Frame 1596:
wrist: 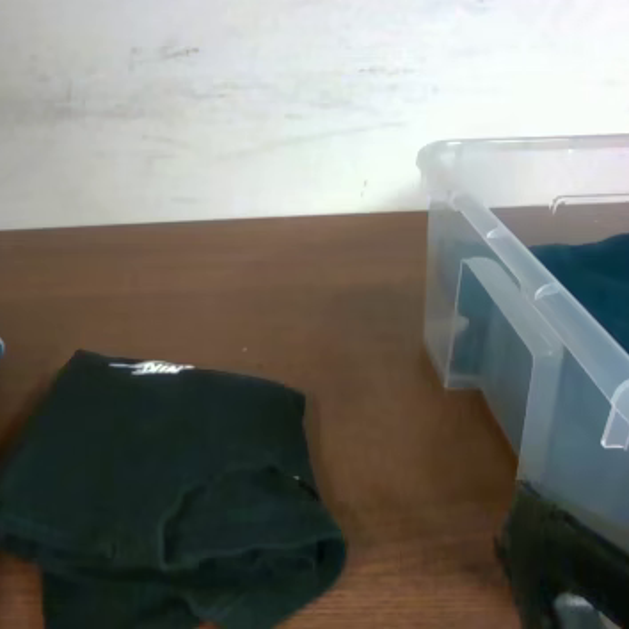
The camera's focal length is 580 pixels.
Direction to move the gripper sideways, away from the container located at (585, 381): left.
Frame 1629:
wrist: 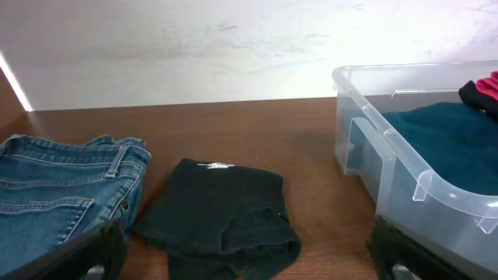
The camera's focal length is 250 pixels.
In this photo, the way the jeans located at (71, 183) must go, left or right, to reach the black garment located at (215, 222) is right.
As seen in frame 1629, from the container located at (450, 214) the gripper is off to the left.
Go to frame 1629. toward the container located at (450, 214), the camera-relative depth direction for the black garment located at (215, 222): closer
